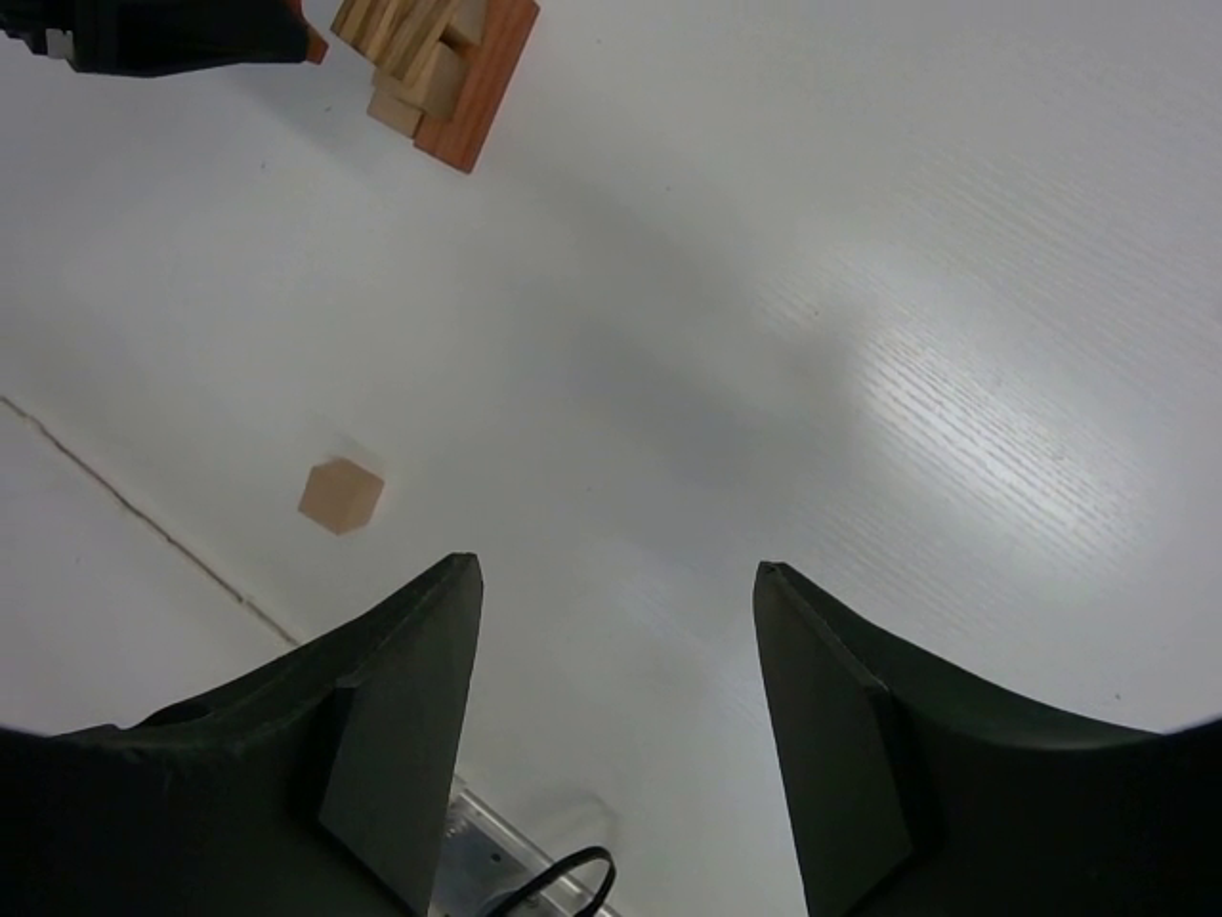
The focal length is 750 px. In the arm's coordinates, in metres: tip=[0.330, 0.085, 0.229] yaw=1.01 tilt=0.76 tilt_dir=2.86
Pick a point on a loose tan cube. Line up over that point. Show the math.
Loose tan cube: at (340, 497)
Going straight down, the gripper lands at: (736, 448)
Offset right in the image ≈ -0.216 m
Offset up in the image ≈ -0.030 m
Image right, in the arm's axes = (cos(yaw), sin(yaw)) = (cos(1.01), sin(1.01)) = (0.532, 0.847)
Image up, in the arm's axes = (-sin(yaw), cos(yaw)) = (-0.847, 0.532)
Move = offset right · image right + offset up · image up = -0.216 · (0.532, 0.847) + (-0.030) · (-0.847, 0.532) = (-0.090, -0.199) m
Target = tip + move = (0.330, 0.085) + (-0.090, -0.199) = (0.240, -0.114) m
Distance to move = √((-0.090)² + (-0.199)²) = 0.218 m
Already lined up (within 0.02 m)? 0.218 ≥ 0.02, so no
